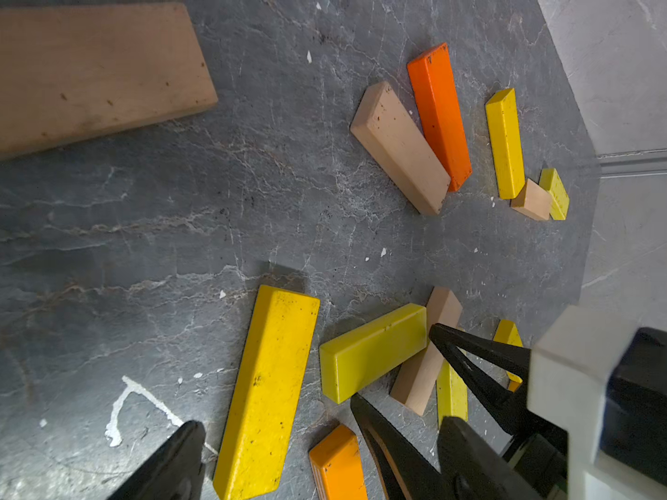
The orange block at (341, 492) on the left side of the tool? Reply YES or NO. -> NO
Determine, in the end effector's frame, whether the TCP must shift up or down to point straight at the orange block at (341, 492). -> down
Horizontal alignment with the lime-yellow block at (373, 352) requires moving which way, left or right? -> right
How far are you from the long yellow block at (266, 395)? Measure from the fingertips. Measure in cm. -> 5.2 cm
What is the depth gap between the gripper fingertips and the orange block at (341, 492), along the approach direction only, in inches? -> 1.8 in
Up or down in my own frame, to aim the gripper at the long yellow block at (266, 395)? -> down
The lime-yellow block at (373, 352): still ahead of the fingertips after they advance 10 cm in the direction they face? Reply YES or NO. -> NO
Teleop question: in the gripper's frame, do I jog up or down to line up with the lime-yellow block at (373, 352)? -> down
